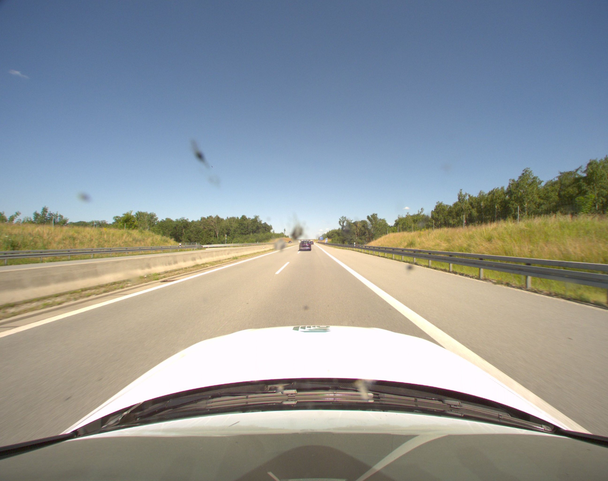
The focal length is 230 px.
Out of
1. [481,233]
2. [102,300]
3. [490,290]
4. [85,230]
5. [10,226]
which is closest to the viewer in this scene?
[102,300]

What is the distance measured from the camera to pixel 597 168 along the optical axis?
4076 cm

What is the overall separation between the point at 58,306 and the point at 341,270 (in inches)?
387

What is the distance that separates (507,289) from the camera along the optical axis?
22.1 feet

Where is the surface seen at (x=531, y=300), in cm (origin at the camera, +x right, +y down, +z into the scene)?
(548, 148, 558)

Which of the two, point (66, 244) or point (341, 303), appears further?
point (66, 244)

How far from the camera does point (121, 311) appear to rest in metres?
5.13

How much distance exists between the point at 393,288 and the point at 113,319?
7129 mm

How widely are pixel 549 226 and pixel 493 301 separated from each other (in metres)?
10.6

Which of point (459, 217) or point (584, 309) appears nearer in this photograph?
point (584, 309)

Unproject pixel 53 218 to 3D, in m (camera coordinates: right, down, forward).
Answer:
(-27.42, -2.19, 24.50)

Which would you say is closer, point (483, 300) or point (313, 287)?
point (483, 300)

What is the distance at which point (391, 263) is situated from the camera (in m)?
14.8

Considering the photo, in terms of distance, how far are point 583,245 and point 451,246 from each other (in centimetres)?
737

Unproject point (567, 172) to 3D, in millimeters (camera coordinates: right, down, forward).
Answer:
(74475, -18988, 65393)

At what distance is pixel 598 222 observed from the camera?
1015 centimetres

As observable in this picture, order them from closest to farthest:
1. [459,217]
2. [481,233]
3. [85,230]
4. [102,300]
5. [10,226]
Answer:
[102,300]
[481,233]
[10,226]
[85,230]
[459,217]

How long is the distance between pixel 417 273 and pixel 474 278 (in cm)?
205

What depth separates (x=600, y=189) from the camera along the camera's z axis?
136ft

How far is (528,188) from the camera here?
174ft

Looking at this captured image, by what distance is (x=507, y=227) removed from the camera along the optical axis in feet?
45.3

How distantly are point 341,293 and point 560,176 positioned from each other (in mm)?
98570

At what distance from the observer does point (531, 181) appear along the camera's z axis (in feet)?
177
